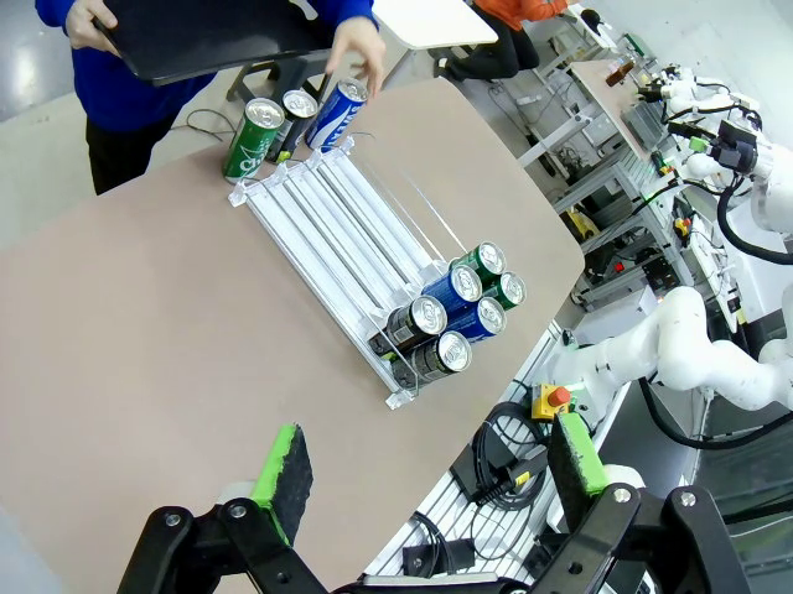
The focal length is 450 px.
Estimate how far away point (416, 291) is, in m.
0.707
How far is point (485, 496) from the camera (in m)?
0.791
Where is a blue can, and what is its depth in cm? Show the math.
Pixel: (459, 290)
Edge pixels: (441, 302), (477, 276)
Span in the image = sqrt((477 - 441)^2 + (302 - 276)^2) = 44 px
True span: about 6.0 cm
Distance from the camera = focal length * true span / span in the image = 450 * 6.0 / 44 = 61.4 cm
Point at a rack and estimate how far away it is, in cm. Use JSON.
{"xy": [359, 256], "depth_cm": 67.7}
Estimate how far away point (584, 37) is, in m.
3.226
